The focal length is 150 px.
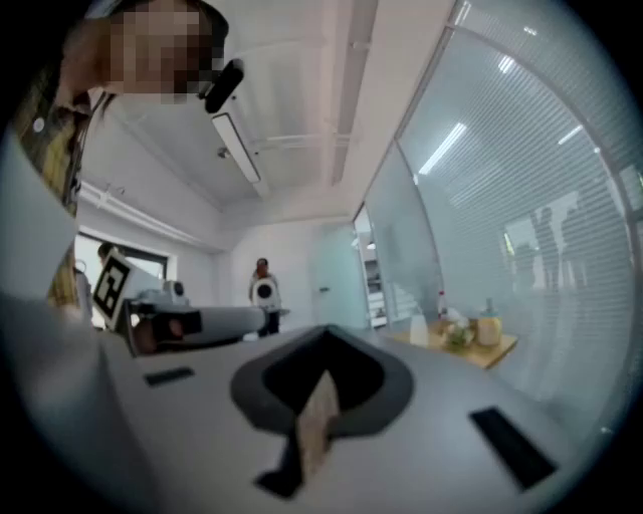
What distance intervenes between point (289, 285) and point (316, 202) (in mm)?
1963

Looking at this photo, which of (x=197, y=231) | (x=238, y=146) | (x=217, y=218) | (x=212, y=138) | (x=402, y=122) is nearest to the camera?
(x=402, y=122)

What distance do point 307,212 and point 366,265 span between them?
70.35 inches

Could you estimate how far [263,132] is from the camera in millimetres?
1966

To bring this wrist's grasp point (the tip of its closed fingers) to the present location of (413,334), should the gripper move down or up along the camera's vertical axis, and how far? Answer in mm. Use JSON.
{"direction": "down", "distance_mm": 283}

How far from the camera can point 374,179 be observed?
1823mm

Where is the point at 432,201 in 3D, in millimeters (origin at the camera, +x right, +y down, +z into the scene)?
(779, -382, 929)

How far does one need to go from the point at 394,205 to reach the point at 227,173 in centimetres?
307.5

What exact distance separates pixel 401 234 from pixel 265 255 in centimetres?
267.4

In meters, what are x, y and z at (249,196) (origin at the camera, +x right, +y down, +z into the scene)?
(-1.844, -1.422, 3.370)

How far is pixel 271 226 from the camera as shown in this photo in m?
3.267

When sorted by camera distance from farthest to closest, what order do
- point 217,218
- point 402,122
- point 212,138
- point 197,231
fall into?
point 217,218
point 197,231
point 212,138
point 402,122

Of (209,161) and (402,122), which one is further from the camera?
(209,161)

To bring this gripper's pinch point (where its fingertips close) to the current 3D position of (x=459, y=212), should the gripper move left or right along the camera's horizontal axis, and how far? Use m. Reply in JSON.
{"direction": "right", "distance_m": 0.811}

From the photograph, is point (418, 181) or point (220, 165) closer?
point (418, 181)

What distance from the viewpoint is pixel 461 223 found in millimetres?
708

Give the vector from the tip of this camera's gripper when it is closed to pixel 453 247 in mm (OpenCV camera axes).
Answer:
(835, -95, 694)

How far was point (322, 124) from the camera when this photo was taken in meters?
2.043

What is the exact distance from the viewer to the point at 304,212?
334.1cm

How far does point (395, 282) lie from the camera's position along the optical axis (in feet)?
5.499

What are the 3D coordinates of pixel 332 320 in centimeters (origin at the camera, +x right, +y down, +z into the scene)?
(14.7, 134.6, 289.8)

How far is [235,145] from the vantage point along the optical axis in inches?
57.19

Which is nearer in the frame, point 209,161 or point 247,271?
point 209,161

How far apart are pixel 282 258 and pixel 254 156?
2.064 m

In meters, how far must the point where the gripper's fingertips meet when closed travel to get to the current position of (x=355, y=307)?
3.099

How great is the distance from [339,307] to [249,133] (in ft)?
11.647

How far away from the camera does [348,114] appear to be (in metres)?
1.835
